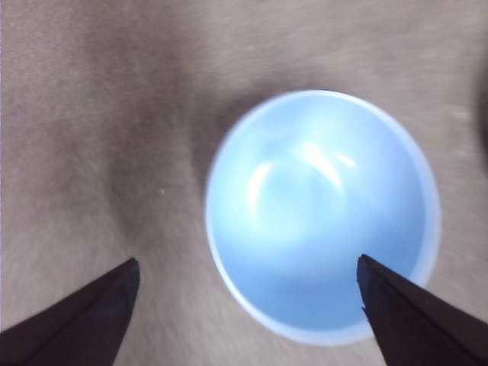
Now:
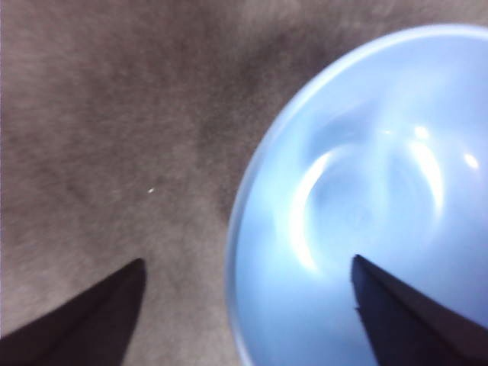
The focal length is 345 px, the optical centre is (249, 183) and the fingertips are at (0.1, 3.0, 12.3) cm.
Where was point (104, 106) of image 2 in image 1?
[135, 140]
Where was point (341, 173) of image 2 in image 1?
[277, 175]
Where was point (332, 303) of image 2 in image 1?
[281, 257]
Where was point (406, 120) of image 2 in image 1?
[311, 142]
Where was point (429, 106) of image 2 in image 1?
[321, 133]
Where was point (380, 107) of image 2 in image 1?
[294, 135]
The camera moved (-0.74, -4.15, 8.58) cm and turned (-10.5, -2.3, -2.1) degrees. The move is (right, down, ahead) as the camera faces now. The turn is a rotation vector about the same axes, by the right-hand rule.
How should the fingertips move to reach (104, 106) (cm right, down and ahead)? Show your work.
In image 1: (135, 140)
Lens distortion: small
Without the rotation = (135, 140) rotated by (10.5, 2.3, 2.1) degrees = (149, 70)
Parallax in x = 149 - 104 = 45 px
Pixels from centre = 149 - 249 = -100 px
Depth = (focal length * move right - pixels from centre * move ahead) / parallax = (345 * (-0.74) - (-100) * 8.58) / 45 = (-255.3 - (-858)) / 45 = 602.7 / 45 = 13.4 cm
Right of the camera = (x - centre x) * depth / focal length = (104 - 249) * 13.4 / 345 = -5.6 cm
Down from the camera = (y - centre y) * depth / focal length = (106 - 183) * 13.4 / 345 = -3.0 cm
From the fingertips = (right, down, depth) - fingertips = (-5.6, -3.0, 13.4) - (0.1, 3.0, 12.3) = (-5.7, -6.0, 1.1) cm
Would the fingertips close on that exact spot? no
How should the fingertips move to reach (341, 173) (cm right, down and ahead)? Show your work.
In image 1: (277, 175)
Lens distortion: small
Without the rotation = (277, 175) rotated by (10.5, 2.3, 2.1) degrees = (293, 112)
Parallax in y = 112 - 173 = -61 px
Pixels from centre = 112 - 183 = -71 px
Depth = (focal length * move down - pixels from centre * move ahead) / parallax = (345 * (-4.15) - (-71) * 8.58) / (-61) = (-1431.75 - (-609.18)) / (-61) = -822.57 / (-61) = 13.5 cm
Right of the camera = (x - centre x) * depth / focal length = (341 - 249) * 13.5 / 345 = 3.6 cm
Down from the camera = (y - centre y) * depth / focal length = (173 - 183) * 13.5 / 345 = -0.4 cm
From the fingertips = (right, down, depth) - fingertips = (3.6, -0.4, 13.5) - (0.1, 3.0, 12.3) = (3.5, -3.4, 1.2) cm
Would the fingertips close on that exact spot? no
